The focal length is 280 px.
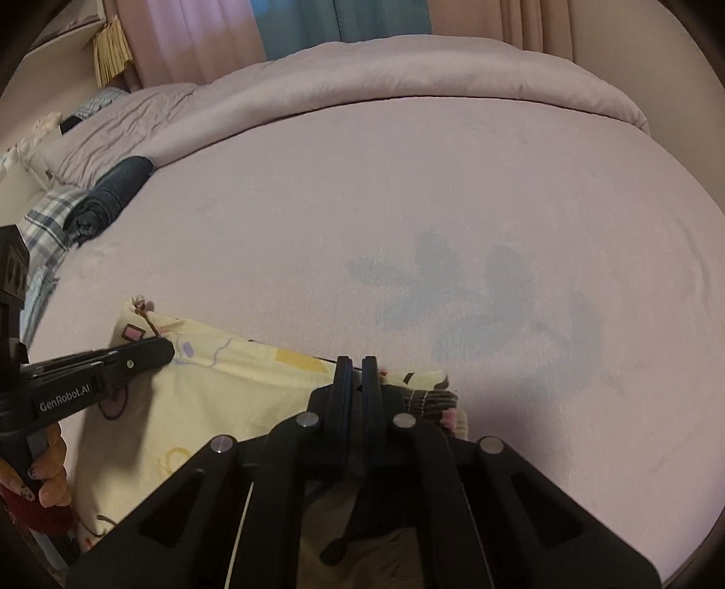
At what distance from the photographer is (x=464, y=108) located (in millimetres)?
329

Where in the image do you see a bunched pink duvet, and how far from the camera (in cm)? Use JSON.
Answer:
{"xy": [408, 77], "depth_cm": 36.5}

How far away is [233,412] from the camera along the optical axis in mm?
123

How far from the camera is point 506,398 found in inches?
4.01

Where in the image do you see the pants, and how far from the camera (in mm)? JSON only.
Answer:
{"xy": [218, 385], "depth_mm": 134}

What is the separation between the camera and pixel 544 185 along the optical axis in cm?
18.6

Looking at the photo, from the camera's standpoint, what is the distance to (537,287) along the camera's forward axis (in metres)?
0.13

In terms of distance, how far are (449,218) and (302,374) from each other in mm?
135

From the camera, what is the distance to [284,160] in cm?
29.9

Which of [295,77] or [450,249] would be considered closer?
[450,249]

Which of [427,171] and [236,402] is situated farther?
[427,171]

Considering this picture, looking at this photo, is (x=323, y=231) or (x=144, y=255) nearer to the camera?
(x=323, y=231)

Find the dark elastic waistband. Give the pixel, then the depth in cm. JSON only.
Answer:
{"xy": [431, 399], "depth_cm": 10.6}

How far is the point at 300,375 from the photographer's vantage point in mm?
130

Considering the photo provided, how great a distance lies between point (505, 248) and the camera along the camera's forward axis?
0.15 m

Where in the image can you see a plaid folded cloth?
(45,222)

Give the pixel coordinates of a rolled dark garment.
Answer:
(113, 195)

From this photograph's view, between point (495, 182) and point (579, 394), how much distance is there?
0.17m

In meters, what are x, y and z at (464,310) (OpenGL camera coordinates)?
(0.052, -0.007, -0.134)

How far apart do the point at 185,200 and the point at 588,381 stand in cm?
44.0

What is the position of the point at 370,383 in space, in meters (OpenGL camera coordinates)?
(0.003, -0.033, -0.102)

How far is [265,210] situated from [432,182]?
0.478 feet
